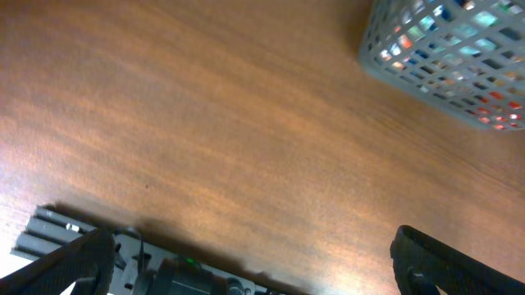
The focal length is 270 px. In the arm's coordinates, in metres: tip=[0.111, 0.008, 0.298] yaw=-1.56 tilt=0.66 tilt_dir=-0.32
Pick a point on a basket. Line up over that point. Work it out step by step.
Basket: at (441, 49)
Where the gripper would land: (209, 202)
Gap right in the image ≈ 0.297 m
Gap up in the image ≈ 0.215 m
Image right, in the arm's axes = (cos(yaw), sin(yaw)) = (cos(-1.56), sin(-1.56)) = (0.011, -1.000)
Image up, in the arm's axes = (-sin(yaw), cos(yaw)) = (1.000, 0.011)
Move = gap right × image right + gap up × image up = 0.297 × (0.011, -1.000) + 0.215 × (1.000, 0.011) = (0.218, -0.295) m
Goal = tip + move = (0.111, 0.008) + (0.218, -0.295) = (0.329, -0.287) m
Length of the move = √(0.218² + (-0.295)²) = 0.367 m
Already lined up (within 0.02 m)? 0.367 ≥ 0.02, so no
